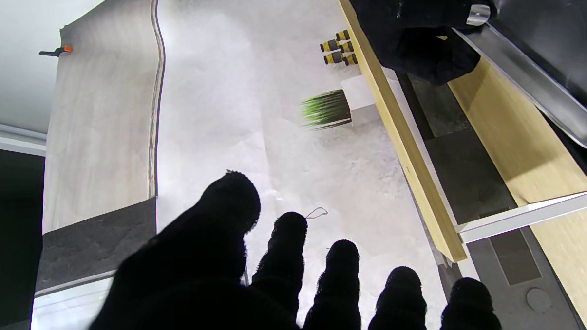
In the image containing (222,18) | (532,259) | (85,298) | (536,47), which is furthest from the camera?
(222,18)

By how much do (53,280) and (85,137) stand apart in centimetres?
36.6

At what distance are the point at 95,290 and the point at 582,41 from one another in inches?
32.47

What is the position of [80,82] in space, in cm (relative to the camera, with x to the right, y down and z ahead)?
(-65.2, -25.1, 83.7)

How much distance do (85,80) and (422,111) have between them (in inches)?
37.82

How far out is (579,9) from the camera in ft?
0.509

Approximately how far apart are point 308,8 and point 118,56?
597 mm

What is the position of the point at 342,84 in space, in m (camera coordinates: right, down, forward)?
(0.115, -0.186, 0.622)

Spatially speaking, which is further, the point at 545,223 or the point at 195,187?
the point at 195,187

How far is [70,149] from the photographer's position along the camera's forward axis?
2.441 ft

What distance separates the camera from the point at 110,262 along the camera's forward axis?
1.969 feet

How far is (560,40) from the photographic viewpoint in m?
0.169

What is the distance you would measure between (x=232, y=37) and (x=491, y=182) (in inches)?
28.31

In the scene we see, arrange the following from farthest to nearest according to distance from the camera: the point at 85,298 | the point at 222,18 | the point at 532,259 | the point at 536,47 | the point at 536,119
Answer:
the point at 222,18, the point at 85,298, the point at 532,259, the point at 536,119, the point at 536,47

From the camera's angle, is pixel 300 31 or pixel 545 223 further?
pixel 300 31

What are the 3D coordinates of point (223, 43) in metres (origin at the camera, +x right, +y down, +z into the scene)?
(-0.195, -0.340, 0.760)

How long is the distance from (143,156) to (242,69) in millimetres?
336

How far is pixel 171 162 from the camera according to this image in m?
0.657

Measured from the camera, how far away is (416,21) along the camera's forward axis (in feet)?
0.723

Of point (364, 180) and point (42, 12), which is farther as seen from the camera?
point (42, 12)

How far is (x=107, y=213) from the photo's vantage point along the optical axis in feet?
2.114

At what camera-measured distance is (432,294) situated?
1.460ft

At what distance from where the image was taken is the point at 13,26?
38.73 inches
